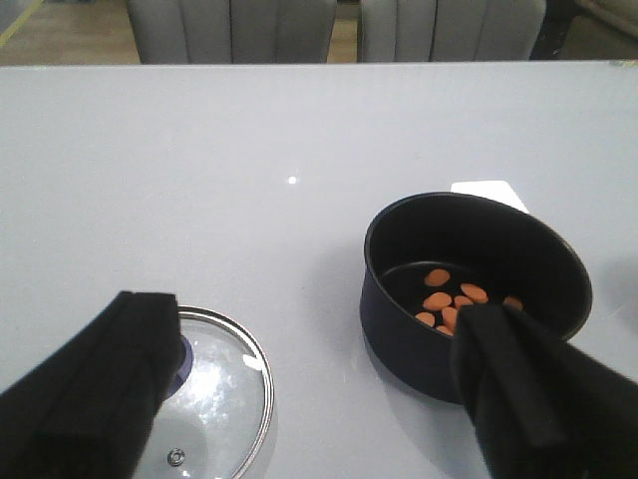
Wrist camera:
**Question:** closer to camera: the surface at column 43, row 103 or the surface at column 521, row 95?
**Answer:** surface at column 43, row 103

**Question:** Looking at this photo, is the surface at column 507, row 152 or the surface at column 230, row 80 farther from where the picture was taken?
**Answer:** surface at column 230, row 80

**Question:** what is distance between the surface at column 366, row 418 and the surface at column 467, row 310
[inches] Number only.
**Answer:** 11.6

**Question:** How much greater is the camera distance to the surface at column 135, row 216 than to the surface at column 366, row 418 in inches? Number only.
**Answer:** 6.1

